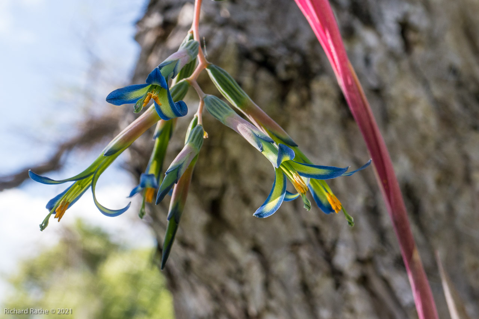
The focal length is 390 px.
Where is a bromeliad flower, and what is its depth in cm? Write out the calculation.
Pixel: (274, 157)
Endpoints: (205, 97), (309, 203)
Apparent size = √((309 - 205)² + (203 - 97)²) = 148 px
Real size ≈ 4.3 cm
Depth = focal length × real size / apparent size = 390 × 4.3 / 148 = 11.3 cm
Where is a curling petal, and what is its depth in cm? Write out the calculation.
Pixel: (317, 170)
Endpoints: (288, 162), (345, 171)
Apparent size = √((345 - 288)² + (171 - 162)²) = 58 px
Real size ≈ 1.6 cm
Depth = focal length × real size / apparent size = 390 × 1.6 / 58 = 10.8 cm
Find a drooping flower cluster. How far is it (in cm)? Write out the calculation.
Pixel: (185, 162)
Endpoints: (29, 172), (369, 162)
Apparent size = √((369 - 29)² + (172 - 162)²) = 340 px
Real size ≈ 10.8 cm
Depth = focal length × real size / apparent size = 390 × 10.8 / 340 = 12.4 cm
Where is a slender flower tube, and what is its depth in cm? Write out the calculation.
Pixel: (275, 134)
Endpoints: (210, 66), (353, 223)
Apparent size = √((353 - 210)² + (223 - 66)²) = 212 px
Real size ≈ 7.0 cm
Depth = focal length × real size / apparent size = 390 × 7.0 / 212 = 12.9 cm
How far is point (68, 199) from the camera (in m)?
0.125
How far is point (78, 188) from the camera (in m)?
0.127
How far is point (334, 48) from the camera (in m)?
0.121
